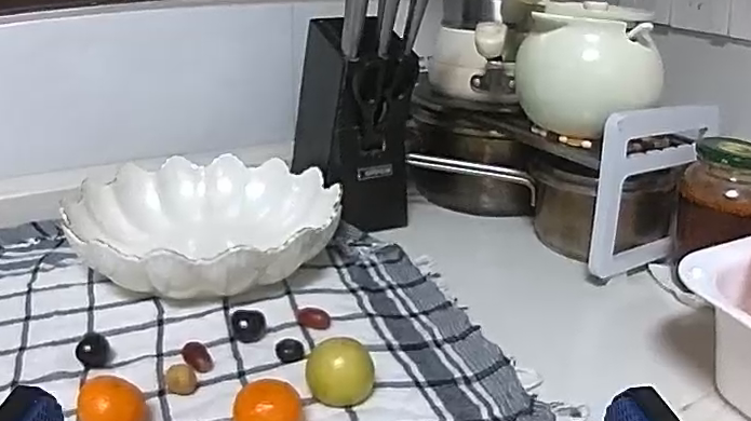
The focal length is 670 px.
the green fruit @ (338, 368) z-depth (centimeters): 44
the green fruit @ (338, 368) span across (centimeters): 5
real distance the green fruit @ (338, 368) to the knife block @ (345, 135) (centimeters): 33
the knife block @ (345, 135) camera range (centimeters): 71
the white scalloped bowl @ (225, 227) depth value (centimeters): 74
